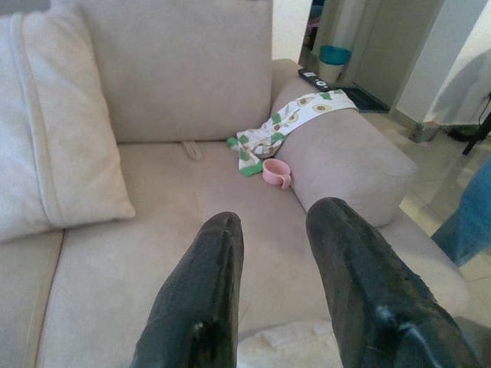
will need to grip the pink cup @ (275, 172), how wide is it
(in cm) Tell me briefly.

Roughly 7.6 centimeters.

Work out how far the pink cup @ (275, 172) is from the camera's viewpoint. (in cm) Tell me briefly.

The depth is 83.2 centimeters.

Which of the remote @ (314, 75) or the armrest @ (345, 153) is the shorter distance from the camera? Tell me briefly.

Going with the armrest.

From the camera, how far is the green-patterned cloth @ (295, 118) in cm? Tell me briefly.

Depth: 87.3 centimeters.

